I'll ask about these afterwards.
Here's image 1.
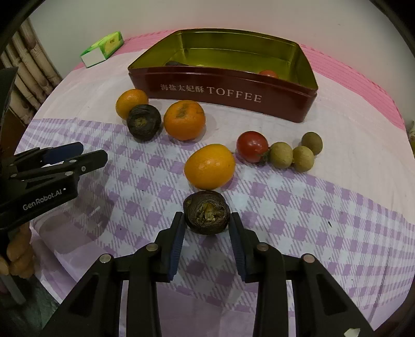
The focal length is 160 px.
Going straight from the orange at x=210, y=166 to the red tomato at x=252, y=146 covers 4.1 cm.
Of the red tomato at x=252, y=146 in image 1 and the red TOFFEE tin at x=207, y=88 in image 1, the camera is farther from the red TOFFEE tin.
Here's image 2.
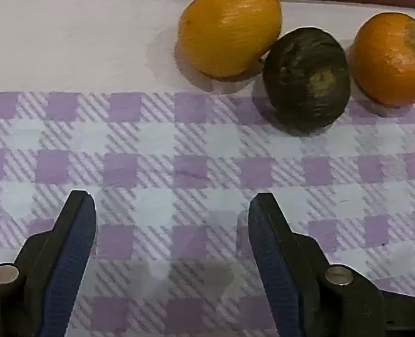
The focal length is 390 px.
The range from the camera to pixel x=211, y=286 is 13.2 cm.
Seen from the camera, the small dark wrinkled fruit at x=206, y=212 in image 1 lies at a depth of 11.0 cm.
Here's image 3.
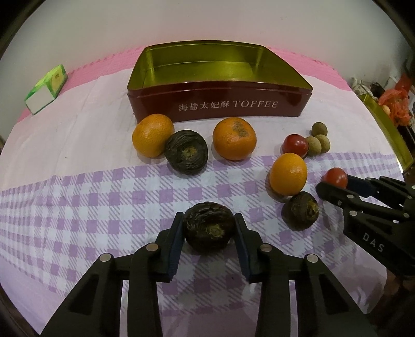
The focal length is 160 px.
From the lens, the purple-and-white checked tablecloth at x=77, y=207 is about 12.0 cm away.
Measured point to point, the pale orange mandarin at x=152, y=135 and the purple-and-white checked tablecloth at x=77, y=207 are 10.9 cm apart.
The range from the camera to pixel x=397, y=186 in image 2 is 15.2 cm.
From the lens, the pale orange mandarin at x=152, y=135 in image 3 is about 12.5 cm away.
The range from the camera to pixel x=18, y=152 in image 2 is 13.5 cm.
